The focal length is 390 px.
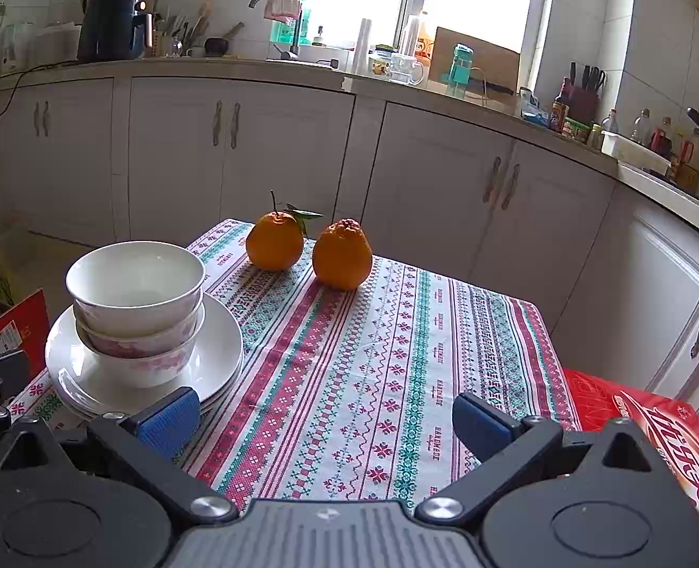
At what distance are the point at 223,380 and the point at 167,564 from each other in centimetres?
28.1

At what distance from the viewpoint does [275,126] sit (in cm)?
108.8

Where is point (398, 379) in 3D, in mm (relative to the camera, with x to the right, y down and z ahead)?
(52, 101, 408)

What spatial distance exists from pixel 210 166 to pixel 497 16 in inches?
52.67

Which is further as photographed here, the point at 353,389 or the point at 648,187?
the point at 648,187

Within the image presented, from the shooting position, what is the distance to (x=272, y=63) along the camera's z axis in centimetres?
97.5

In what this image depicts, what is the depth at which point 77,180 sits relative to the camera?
1.225 meters

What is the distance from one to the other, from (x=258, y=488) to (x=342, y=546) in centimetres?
25.5

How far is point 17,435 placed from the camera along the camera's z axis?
0.057m

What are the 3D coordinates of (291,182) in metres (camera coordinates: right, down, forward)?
(-0.175, -0.311, 1.168)

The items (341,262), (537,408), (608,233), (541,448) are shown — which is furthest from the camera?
(608,233)

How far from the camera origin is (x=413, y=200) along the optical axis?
1150 millimetres

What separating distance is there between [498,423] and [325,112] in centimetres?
109.4

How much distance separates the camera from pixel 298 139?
110.1 cm

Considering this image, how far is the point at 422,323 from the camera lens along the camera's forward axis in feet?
1.685

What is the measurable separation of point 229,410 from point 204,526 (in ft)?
0.969

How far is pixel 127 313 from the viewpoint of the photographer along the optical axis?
23.1 centimetres

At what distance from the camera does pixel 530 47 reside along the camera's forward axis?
133.0 centimetres

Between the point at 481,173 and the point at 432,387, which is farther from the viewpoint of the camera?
the point at 481,173

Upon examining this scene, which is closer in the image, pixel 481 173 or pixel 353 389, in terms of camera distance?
pixel 353 389

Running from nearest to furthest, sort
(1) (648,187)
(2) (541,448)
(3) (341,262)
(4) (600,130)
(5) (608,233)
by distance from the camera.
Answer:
(2) (541,448)
(3) (341,262)
(1) (648,187)
(5) (608,233)
(4) (600,130)

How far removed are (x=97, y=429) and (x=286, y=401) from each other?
282mm

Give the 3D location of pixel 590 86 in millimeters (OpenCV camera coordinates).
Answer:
(977, -798, 1217)
